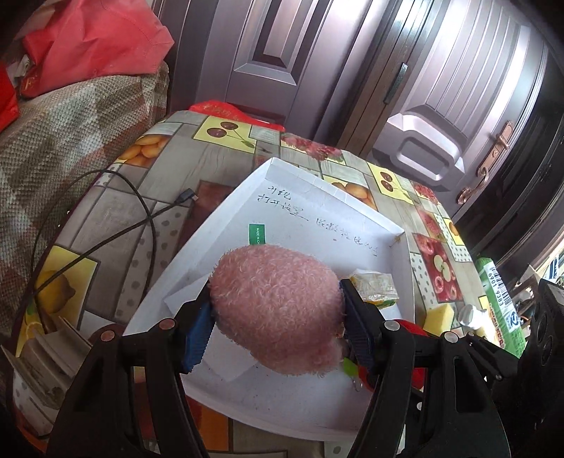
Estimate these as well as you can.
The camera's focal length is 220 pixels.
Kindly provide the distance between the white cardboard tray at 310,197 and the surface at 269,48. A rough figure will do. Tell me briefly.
It's about 55cm.
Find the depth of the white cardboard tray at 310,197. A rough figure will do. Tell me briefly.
34cm, roughly.
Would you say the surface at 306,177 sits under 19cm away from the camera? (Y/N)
N
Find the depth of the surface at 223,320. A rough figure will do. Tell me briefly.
It's roughly 9cm from the lens.
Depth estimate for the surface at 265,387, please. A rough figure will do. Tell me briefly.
Depth: 16cm.
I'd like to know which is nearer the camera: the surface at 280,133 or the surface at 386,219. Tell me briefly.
That's the surface at 386,219.
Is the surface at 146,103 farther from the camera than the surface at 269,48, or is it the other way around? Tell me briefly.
The surface at 269,48 is more distant.
